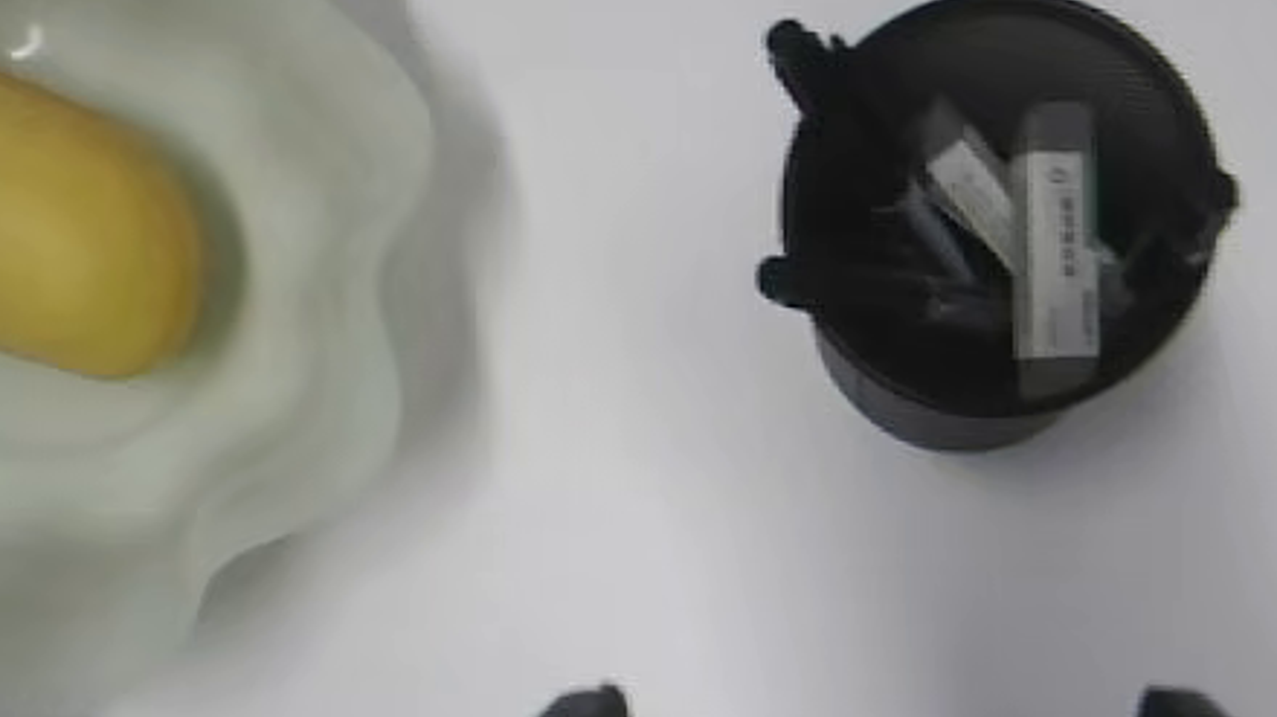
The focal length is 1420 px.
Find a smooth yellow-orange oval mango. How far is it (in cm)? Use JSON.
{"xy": [56, 222], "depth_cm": 32.3}
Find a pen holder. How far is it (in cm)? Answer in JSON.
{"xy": [994, 53], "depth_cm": 27.5}
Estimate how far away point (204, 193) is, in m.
0.37
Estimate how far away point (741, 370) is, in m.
0.37
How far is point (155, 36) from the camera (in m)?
0.37
